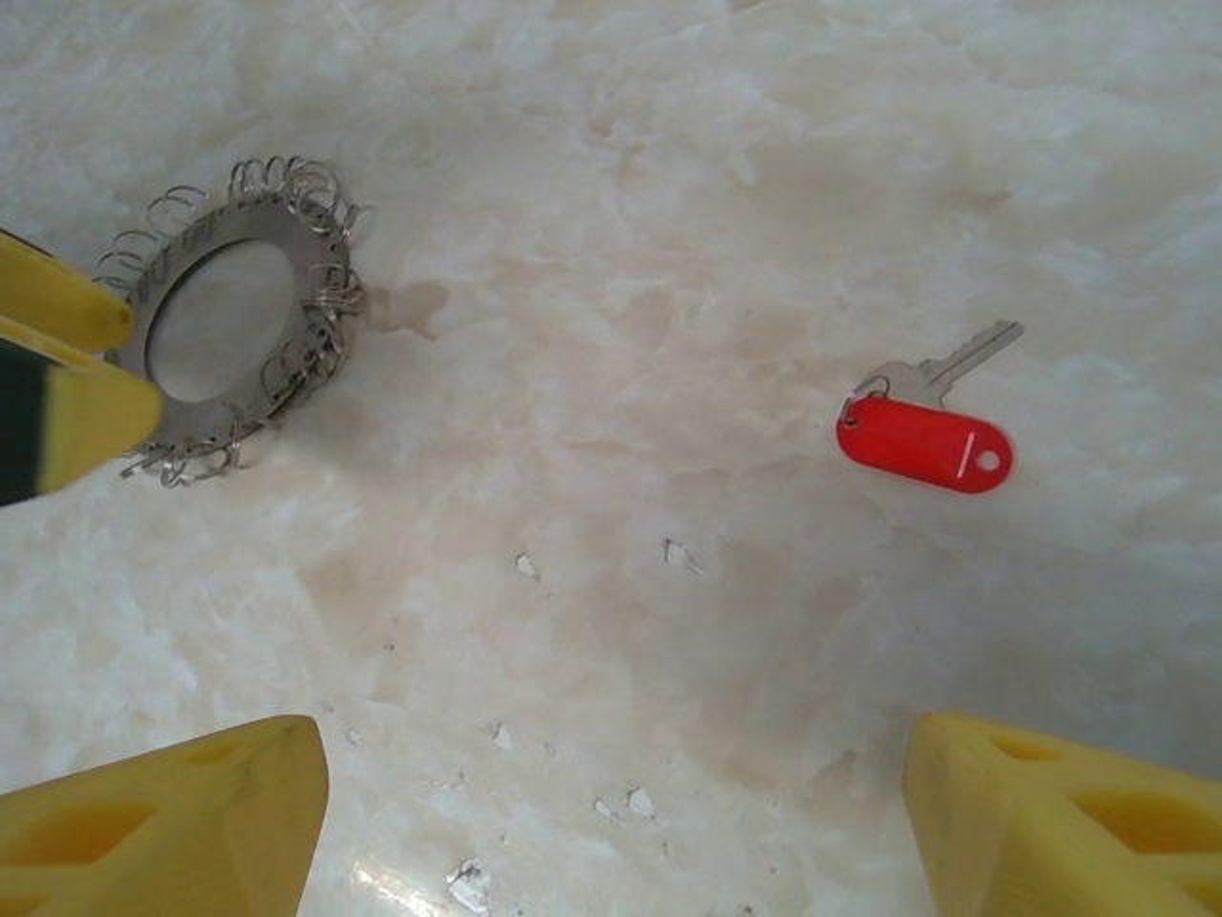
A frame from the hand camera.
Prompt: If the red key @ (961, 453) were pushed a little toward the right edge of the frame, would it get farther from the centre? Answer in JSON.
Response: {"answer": "yes"}

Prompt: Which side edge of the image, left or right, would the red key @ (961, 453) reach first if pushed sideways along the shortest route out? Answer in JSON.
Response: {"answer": "right"}

